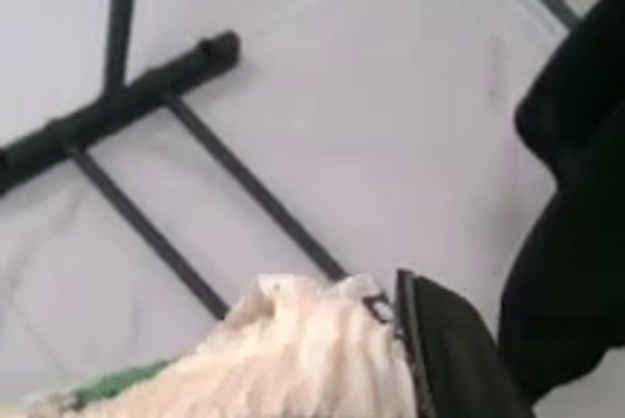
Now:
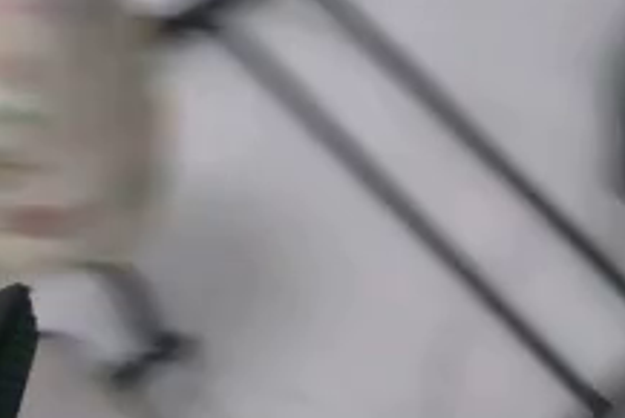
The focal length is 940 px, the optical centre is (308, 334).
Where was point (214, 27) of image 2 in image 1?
[77, 160]
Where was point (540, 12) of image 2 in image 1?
[430, 163]
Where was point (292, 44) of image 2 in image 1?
[164, 184]
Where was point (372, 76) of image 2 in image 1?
[251, 223]
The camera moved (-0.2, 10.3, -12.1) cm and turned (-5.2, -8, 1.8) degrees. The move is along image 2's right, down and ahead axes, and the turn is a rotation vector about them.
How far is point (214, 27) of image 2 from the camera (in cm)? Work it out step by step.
In image 1: (77, 160)
Lens distortion: small
Corrected for the turn = (77, 160) rotated by (5.2, 8, -1.8) degrees = (203, 81)
Parallax in y = 81 - 27 = 54 px
Pixels from centre = 81 - 334 = -253 px
Depth = (focal length · move down - pixels from centre · move ahead) / parallax = (940 · 10.3 - (-253) · (-12.1)) / 54 = (9682 - 3061.3) / 54 = 6620.7 / 54 = 122.6 cm
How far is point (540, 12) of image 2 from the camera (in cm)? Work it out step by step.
In image 1: (430, 163)
Lens distortion: small
Corrected for the turn = (430, 163) rotated by (5.2, 8, -1.8) degrees = (564, 61)
Parallax in y = 61 - 12 = 49 px
Pixels from centre = 61 - 334 = -273 px
Depth = (focal length · move down - pixels from centre · move ahead) / parallax = (940 · 10.3 - (-273) · (-12.1)) / 49 = (9682 - 3303.3) / 49 = 6378.7 / 49 = 130.2 cm
